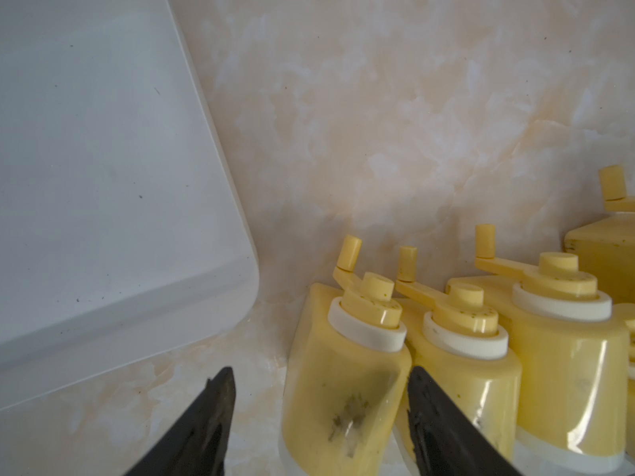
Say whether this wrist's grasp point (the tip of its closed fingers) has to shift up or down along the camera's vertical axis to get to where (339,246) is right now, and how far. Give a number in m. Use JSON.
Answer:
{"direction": "up", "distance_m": 0.043}

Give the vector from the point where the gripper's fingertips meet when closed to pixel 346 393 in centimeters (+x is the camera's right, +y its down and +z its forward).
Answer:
(0.9, 0.8, 0.8)

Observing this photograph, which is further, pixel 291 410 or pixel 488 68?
pixel 488 68

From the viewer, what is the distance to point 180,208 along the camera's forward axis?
172 millimetres

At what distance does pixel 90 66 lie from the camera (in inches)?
6.33

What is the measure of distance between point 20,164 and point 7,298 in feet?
0.262

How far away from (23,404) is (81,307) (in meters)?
0.076

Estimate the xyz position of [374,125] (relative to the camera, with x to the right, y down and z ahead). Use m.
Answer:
(0.037, -0.069, 0.173)

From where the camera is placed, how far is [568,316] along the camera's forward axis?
0.112 meters

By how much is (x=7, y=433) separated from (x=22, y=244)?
0.400 ft

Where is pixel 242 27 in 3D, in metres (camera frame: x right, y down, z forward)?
(-0.046, -0.122, 0.163)

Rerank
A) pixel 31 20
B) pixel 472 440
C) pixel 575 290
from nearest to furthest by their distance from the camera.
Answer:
pixel 472 440 → pixel 575 290 → pixel 31 20

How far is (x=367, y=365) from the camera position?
104 mm

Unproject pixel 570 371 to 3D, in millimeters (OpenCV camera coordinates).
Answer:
(103, 51, 107)

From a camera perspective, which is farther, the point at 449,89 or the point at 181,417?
the point at 449,89

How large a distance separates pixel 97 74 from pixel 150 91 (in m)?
0.031

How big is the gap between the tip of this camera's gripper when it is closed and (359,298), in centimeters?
3.4

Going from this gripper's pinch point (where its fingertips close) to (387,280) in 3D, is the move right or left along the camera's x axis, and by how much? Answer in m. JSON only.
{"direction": "right", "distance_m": 0.029}

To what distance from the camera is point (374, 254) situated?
0.600 feet

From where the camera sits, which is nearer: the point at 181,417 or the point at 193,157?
the point at 181,417

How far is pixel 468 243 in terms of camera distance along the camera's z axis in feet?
0.605

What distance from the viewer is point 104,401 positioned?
0.613 feet

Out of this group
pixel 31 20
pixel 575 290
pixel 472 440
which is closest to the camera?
pixel 472 440

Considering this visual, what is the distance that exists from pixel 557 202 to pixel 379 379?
0.597 feet

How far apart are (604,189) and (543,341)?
0.409 feet

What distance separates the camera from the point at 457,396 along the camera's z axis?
0.107 metres

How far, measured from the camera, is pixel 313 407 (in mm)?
108
